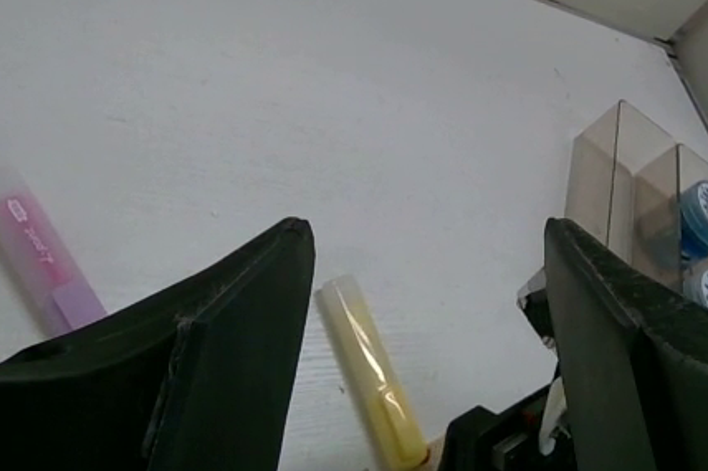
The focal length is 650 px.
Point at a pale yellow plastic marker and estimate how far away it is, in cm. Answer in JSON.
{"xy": [394, 430], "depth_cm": 36.1}
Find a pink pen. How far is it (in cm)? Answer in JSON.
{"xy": [42, 261], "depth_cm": 30.9}
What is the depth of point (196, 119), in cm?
42.0
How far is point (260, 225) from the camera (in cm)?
40.3
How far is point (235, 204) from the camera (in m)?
0.40
